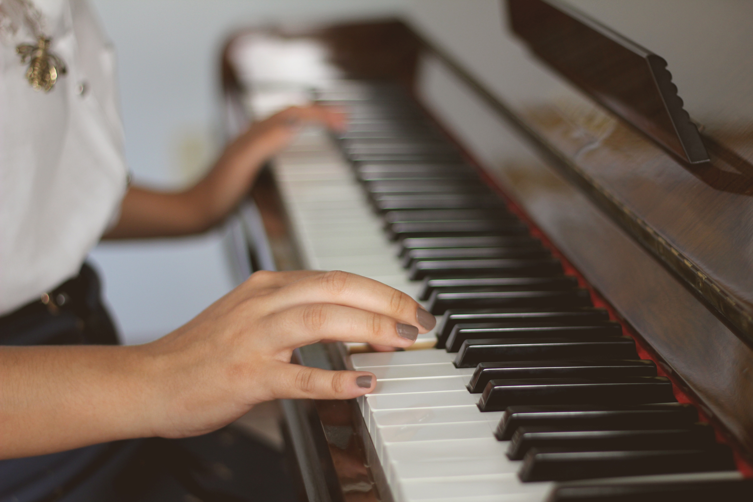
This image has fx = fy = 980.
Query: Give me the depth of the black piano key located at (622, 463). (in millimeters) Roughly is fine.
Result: 370 mm
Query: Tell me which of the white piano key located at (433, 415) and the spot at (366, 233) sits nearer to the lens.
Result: the white piano key located at (433, 415)
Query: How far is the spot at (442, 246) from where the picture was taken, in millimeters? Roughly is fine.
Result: 543 mm
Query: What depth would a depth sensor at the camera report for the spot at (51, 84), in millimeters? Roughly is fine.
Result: 516 mm
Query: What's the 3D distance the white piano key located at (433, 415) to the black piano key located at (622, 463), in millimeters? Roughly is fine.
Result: 78 mm
